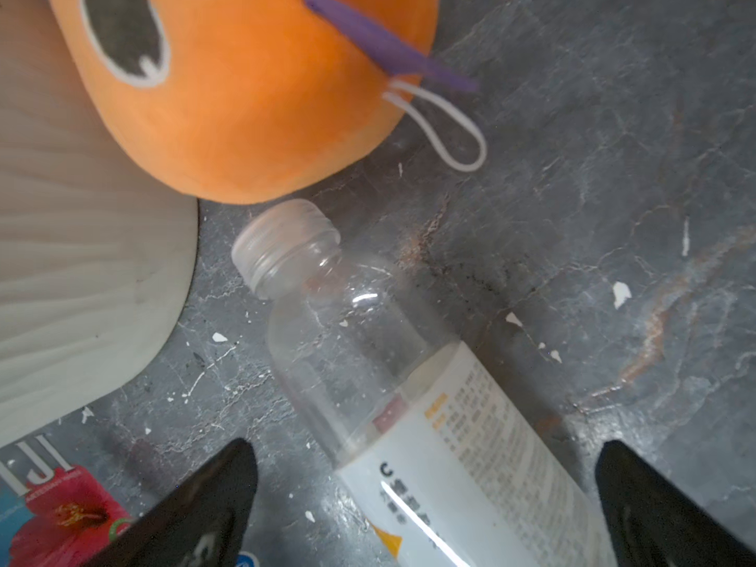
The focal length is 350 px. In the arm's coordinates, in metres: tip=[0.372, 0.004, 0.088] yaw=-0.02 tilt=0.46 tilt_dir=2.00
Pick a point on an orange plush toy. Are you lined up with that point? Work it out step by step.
Orange plush toy: pixel (243, 49)
Where the gripper would land: (436, 418)
Offset right in the picture ≈ -0.039 m
Offset up in the picture ≈ 0.095 m
Picture right, in the arm's axes = (cos(yaw), sin(yaw)) = (cos(-0.02), sin(-0.02)) = (1.000, -0.020)
Picture up, in the arm's axes = (-sin(yaw), cos(yaw)) = (0.020, 1.000)
Move = offset right · picture right + offset up · picture up = -0.039 · (1.000, -0.020) + 0.095 · (0.020, 1.000) = (-0.037, 0.096) m
Goal = tip + move = (0.372, 0.004) + (-0.037, 0.096) = (0.335, 0.100) m
Length of the move = √((-0.037)² + 0.096²) = 0.103 m
Lined up (within 0.02 m)? 0.103 ≥ 0.02, so no
